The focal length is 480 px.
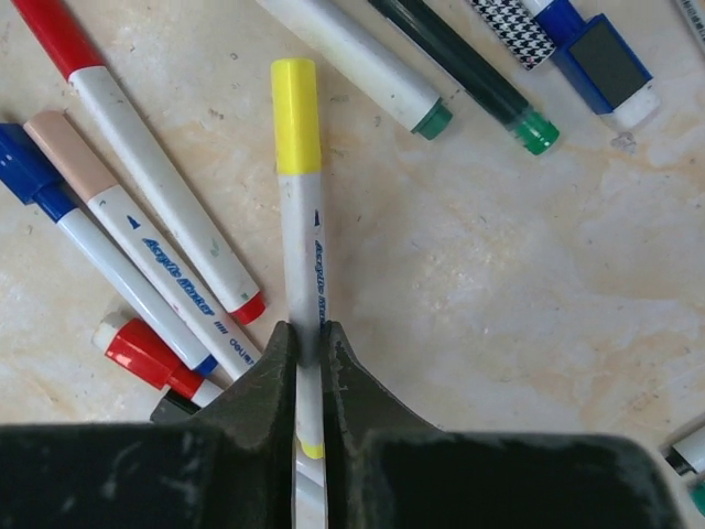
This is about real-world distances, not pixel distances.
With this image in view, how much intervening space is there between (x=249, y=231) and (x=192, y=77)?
0.167 feet

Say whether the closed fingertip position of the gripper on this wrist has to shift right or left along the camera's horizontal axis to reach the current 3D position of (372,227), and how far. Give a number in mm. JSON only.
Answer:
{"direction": "right", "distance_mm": 19}

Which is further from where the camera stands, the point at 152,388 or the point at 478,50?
the point at 152,388

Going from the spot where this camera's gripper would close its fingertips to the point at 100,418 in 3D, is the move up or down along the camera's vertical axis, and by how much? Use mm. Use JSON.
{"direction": "down", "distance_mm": 39}

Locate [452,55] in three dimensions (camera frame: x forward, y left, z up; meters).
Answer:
(0.134, -0.027, 0.058)

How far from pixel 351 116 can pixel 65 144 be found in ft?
0.301

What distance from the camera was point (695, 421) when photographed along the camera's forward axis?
0.550 ft

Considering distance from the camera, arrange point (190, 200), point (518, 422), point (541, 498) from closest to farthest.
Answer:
point (541, 498) < point (190, 200) < point (518, 422)

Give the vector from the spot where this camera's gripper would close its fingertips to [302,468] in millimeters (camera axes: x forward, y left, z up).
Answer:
(30, 7, -56)

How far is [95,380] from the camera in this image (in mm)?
176

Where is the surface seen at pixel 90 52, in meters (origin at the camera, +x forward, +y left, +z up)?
(0.140, 0.080, 0.065)

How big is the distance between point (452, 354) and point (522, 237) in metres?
0.046

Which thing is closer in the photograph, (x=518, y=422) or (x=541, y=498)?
(x=541, y=498)

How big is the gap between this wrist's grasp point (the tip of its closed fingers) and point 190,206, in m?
0.057

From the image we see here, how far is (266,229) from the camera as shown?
0.157 meters

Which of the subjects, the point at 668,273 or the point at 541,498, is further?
the point at 668,273

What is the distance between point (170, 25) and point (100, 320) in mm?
104

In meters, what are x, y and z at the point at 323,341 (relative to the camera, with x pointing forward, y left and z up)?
(0.123, 0.008, -0.020)

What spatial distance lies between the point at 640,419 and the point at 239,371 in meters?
0.139

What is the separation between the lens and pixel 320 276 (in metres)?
0.142

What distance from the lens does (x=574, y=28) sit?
0.426 ft

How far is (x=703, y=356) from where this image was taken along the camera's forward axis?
0.529ft

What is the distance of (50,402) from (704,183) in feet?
0.787

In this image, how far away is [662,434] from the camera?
0.557 ft

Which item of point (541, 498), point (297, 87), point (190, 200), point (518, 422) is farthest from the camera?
point (518, 422)

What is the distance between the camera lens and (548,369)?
16.5 centimetres

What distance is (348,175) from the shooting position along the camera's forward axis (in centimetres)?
15.1
